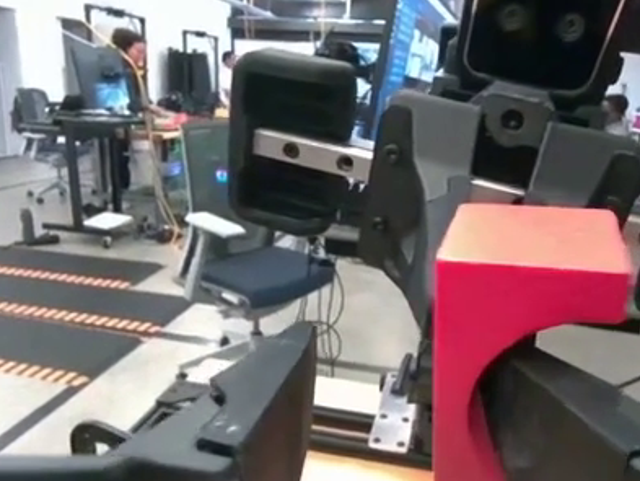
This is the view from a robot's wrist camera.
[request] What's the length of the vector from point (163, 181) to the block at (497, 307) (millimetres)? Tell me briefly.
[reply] Straight-line distance, point (163, 181) to the block at (497, 307): 4386 mm.
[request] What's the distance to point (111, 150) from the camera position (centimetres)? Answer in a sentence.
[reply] From the lens, point (111, 150) is about 413.6 cm away.
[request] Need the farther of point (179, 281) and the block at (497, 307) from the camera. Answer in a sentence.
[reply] Checking point (179, 281) against the block at (497, 307), the farther from the camera turns out to be point (179, 281).
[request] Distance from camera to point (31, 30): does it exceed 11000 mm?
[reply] no
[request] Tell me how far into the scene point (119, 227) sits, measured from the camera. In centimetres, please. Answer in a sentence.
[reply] Looking through the camera, point (119, 227) is about 401.4 cm away.
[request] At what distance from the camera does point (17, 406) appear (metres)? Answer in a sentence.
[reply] The depth of point (17, 406) is 2.055 m.
